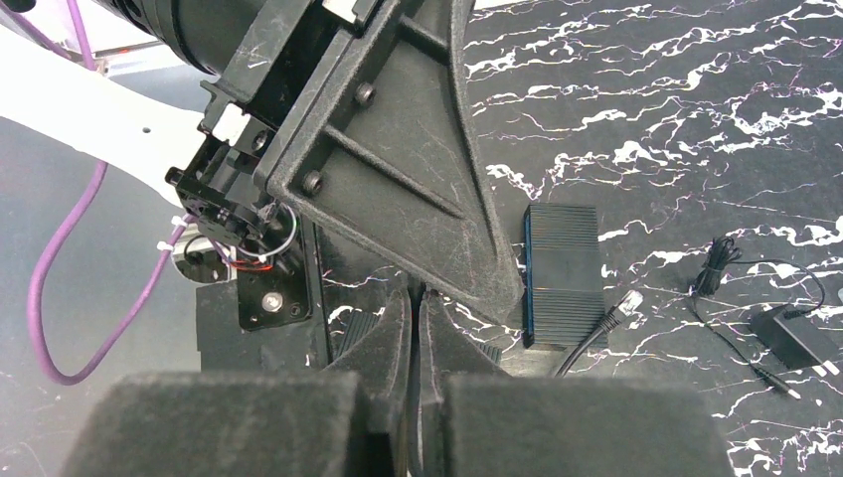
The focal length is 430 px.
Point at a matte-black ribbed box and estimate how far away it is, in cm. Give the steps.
Position in the image: (566, 307)
Edges: (565, 205), (565, 346)
Apparent size = 346 - 205 = 141 px
Physical size ≈ 13.7 cm
Distance = focal length · physical size / apparent size = 430 · 13.7 / 141 = 41.8 cm
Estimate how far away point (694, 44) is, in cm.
53.5
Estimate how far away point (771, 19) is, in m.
0.545
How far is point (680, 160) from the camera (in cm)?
47.1
